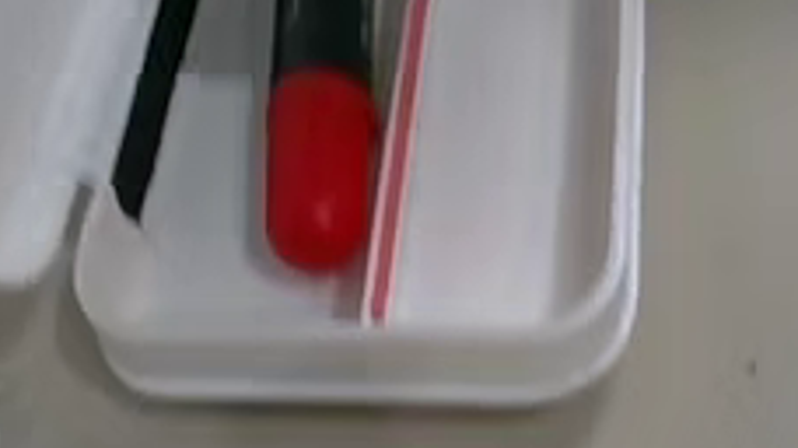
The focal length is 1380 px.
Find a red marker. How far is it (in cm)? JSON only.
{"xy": [323, 127], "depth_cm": 22.3}
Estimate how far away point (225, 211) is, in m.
0.234
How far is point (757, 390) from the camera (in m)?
0.195
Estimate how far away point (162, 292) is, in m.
0.226
